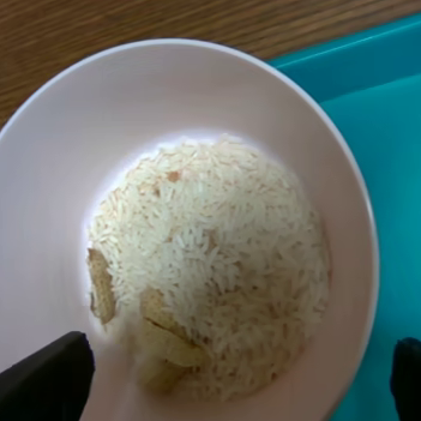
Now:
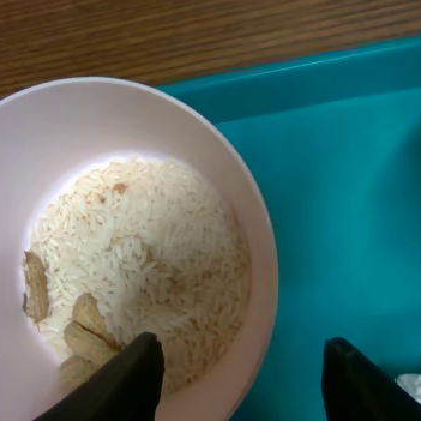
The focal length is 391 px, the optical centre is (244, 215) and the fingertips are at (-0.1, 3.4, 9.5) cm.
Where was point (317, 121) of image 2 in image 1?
[376, 104]
